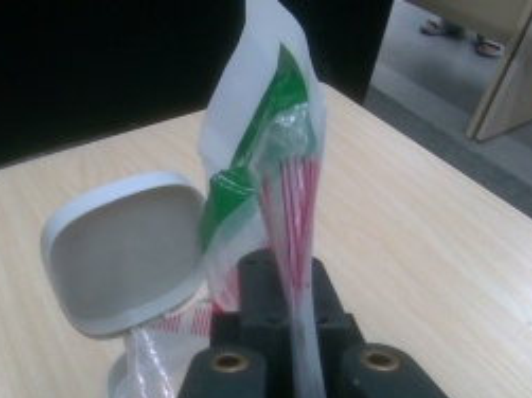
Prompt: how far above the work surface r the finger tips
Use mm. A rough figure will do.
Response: 211 mm

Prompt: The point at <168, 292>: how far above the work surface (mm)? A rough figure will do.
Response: 114 mm

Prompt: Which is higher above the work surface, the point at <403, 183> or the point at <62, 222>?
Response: the point at <62, 222>

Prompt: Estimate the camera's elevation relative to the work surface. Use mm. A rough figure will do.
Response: 299 mm

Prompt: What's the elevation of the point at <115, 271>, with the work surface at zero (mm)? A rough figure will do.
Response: 143 mm

